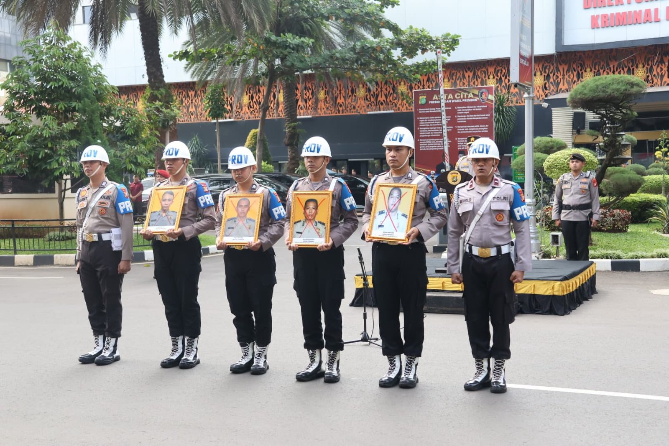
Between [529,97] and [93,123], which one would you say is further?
[93,123]

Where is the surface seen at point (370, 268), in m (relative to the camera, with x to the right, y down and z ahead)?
(0.61, 0.79, 12.76)

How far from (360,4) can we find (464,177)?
19158 millimetres

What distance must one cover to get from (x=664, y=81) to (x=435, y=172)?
60.7 feet

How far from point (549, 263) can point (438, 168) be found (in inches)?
239

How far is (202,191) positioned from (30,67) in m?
12.4

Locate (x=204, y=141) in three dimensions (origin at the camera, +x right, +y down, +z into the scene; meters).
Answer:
(-7.08, -4.44, 40.66)

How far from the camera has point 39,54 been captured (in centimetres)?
1719

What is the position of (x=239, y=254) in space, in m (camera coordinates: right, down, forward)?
(-0.81, 0.27, 6.36)

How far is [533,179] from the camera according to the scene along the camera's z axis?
13289 mm

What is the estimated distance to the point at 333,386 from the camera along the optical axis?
5980mm

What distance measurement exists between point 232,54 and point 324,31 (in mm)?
4844

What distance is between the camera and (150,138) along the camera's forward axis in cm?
1870

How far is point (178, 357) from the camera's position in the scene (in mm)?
6770

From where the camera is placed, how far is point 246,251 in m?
6.34

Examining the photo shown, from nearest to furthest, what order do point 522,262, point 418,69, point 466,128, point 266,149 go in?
1. point 522,262
2. point 466,128
3. point 418,69
4. point 266,149

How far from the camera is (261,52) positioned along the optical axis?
25.9 meters

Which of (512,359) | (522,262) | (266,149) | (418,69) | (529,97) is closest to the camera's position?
(522,262)

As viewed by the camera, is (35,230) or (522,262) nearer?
(522,262)

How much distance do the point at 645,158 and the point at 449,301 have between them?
26.5m

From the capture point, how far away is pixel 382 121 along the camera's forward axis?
1432 inches

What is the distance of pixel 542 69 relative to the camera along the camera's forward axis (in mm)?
32781

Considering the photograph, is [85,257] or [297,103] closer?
[85,257]
